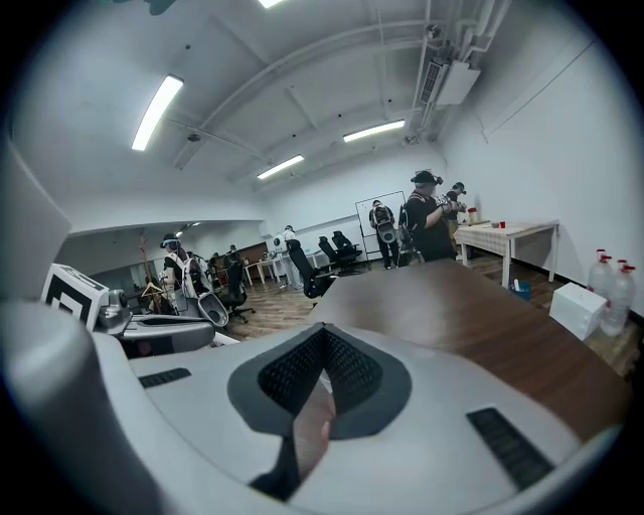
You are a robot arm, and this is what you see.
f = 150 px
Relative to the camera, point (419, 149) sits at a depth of 138.9 in.
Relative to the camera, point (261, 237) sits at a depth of 222.3 in.
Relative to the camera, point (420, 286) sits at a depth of 25.6 in.
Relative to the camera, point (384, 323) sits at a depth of 18.9 in.
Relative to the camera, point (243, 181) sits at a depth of 174.1 in.
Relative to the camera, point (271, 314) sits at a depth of 110.4 in.
